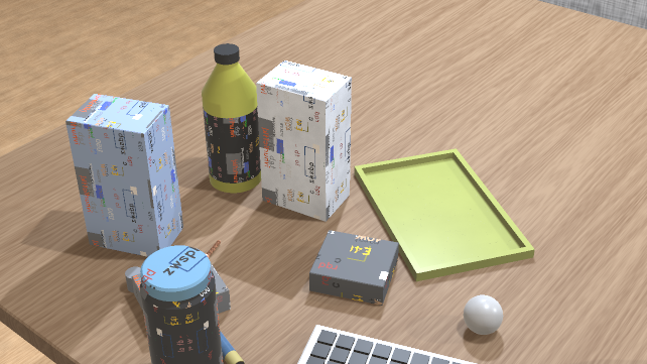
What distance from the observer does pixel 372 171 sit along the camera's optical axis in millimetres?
1143

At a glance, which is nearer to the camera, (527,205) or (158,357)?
(158,357)

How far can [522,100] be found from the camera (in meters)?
1.298

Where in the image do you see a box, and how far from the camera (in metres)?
(354, 267), 0.954 metres

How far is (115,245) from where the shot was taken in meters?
1.015

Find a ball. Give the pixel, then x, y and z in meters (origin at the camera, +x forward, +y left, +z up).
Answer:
(483,315), at (0.886, -0.159, -0.132)

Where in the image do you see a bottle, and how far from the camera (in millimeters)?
(231, 124), 1053 millimeters

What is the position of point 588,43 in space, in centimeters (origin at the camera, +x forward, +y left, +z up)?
(144.7, -43.3, 22.7)

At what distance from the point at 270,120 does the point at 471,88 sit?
0.425 metres

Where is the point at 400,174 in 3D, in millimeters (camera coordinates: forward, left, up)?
(1138, -99, 9)

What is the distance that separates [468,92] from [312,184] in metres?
0.386

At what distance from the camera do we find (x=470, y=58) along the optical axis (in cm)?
140.6

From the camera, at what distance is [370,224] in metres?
1.059

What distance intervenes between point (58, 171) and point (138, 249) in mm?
219

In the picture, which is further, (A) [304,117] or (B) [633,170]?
(B) [633,170]

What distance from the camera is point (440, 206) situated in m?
1.083

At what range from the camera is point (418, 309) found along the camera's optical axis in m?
0.941

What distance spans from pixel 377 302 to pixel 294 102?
240 millimetres

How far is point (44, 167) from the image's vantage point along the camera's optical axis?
3.805 feet

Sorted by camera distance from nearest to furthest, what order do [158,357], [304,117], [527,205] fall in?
[158,357] → [304,117] → [527,205]
